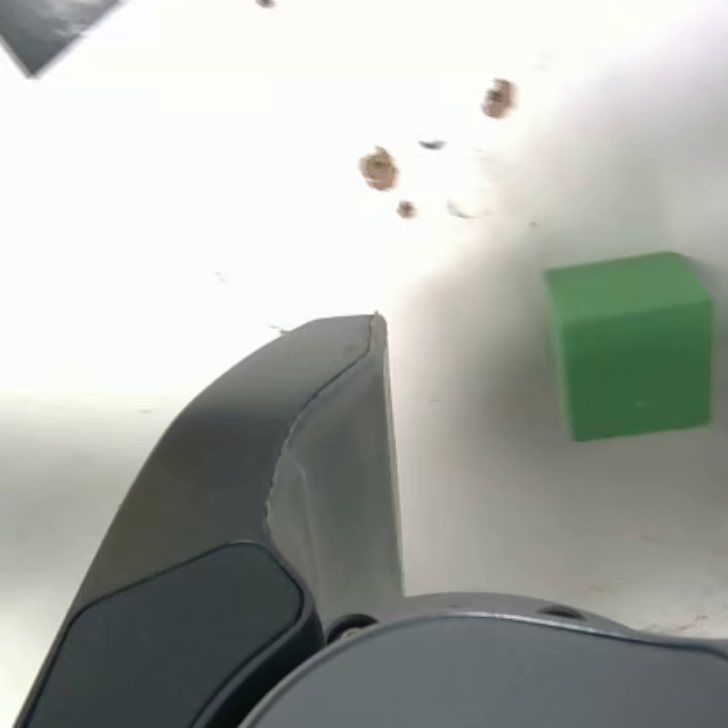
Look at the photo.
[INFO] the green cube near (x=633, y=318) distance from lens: 18.4 centimetres
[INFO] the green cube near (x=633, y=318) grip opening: 4.1 centimetres
